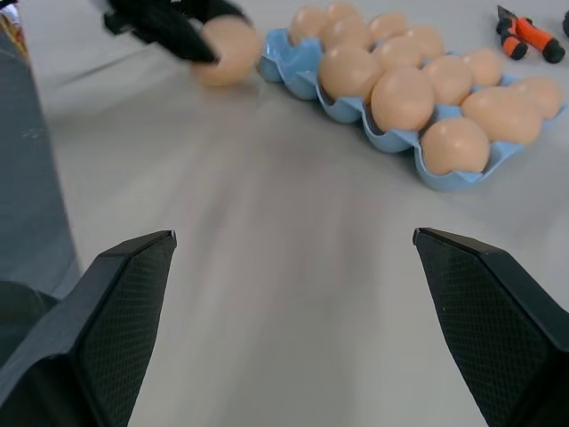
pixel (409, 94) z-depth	229 mm.
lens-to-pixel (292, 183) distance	238 mm.
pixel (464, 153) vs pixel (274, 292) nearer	Pixel (274, 292).
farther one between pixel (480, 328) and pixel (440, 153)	Pixel (440, 153).
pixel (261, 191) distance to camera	232 mm.
